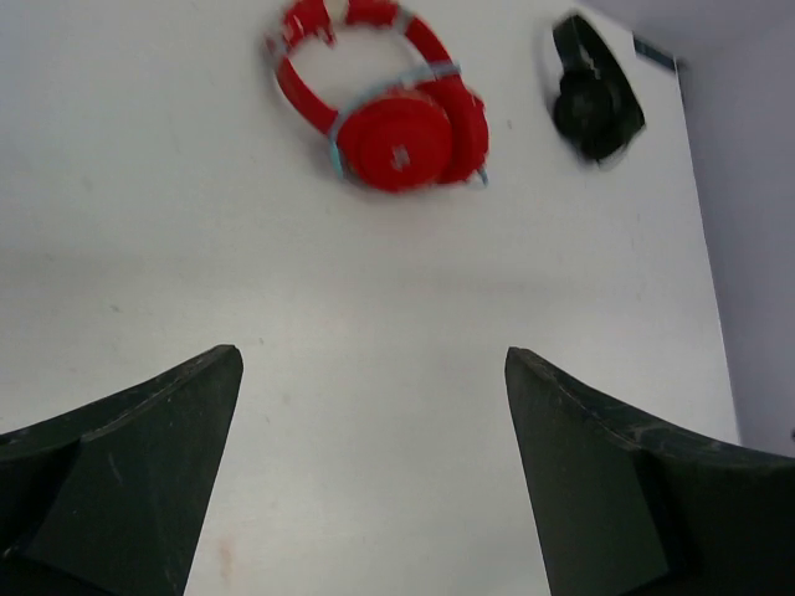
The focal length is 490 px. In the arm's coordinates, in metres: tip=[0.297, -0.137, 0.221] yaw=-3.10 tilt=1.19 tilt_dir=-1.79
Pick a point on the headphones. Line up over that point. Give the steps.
Headphones: pixel (413, 133)
Going straight down, the gripper lands at: (210, 388)
Offset right in the picture: about 0.114 m
Offset up in the picture: about 0.187 m
Picture right, in the arm's axes = (cos(yaw), sin(yaw)) = (cos(-3.10), sin(-3.10)) = (-0.999, -0.042)
Picture up, in the arm's axes = (-sin(yaw), cos(yaw)) = (0.042, -0.999)
Move = offset right * picture right + offset up * picture up = 0.114 * (-0.999, -0.042) + 0.187 * (0.042, -0.999) = (-0.106, -0.192) m
Goal = tip + move = (0.297, -0.137) + (-0.106, -0.192) = (0.191, -0.329) m
Distance to move = sqrt((-0.106)^2 + (-0.192)^2) = 0.219 m
Lined up before the move (within 0.02 m)? 0.219 >= 0.02, so no
